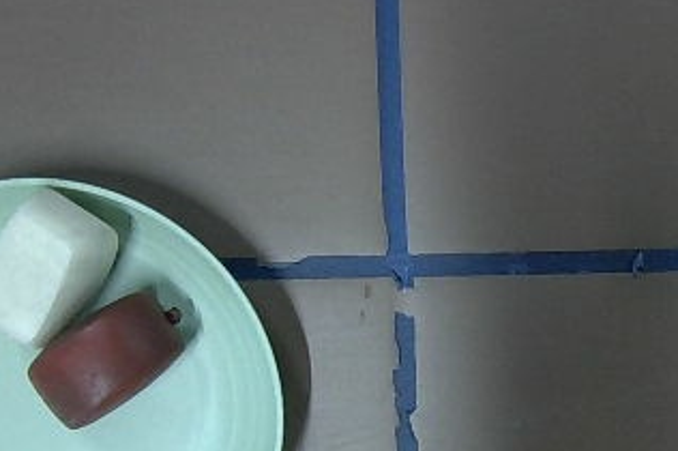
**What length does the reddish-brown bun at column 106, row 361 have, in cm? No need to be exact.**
Measured along its longest side, the reddish-brown bun at column 106, row 361 is about 6 cm.

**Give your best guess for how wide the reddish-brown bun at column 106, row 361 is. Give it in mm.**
For the reddish-brown bun at column 106, row 361, the width is 35 mm.

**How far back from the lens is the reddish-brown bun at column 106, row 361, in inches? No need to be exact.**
The range from the camera to the reddish-brown bun at column 106, row 361 is 16 in.

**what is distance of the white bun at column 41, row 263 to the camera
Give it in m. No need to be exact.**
In camera coordinates, the white bun at column 41, row 263 has a depth of 0.39 m.

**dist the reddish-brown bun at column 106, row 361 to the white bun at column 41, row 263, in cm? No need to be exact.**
Going straight from the reddish-brown bun at column 106, row 361 to the white bun at column 41, row 263 covers 5 cm.

